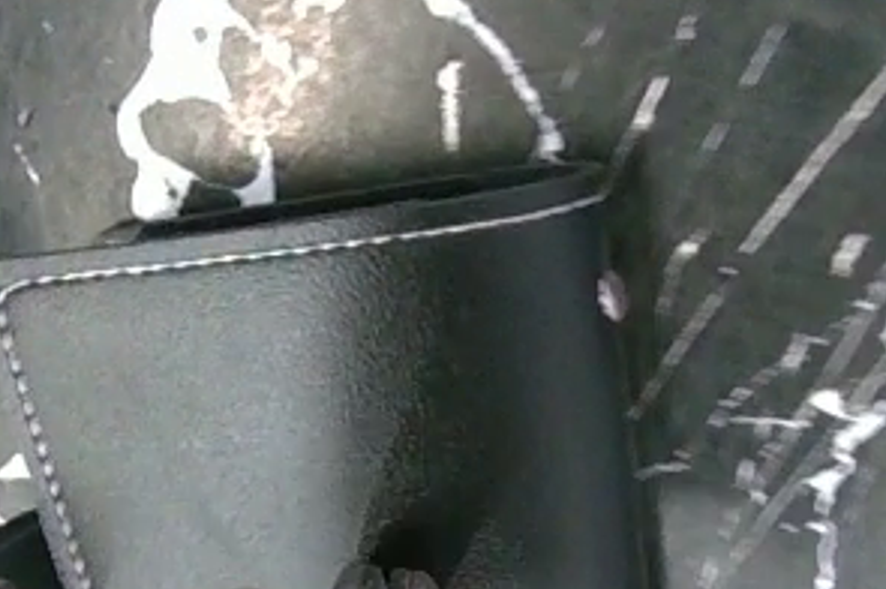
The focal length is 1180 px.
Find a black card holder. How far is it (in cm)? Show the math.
Position in the image: (277, 398)
Opposite edges: (52, 552), (632, 472)
Apparent size = sqrt((632 - 52)^2 + (552 - 472)^2) = 585 px
True size: about 7.7 cm
Distance from the camera = focal length * true size / apparent size = 1180 * 7.7 / 585 = 15.5 cm
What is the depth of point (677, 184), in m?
0.14
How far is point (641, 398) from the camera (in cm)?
15.7
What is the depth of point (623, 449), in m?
0.15
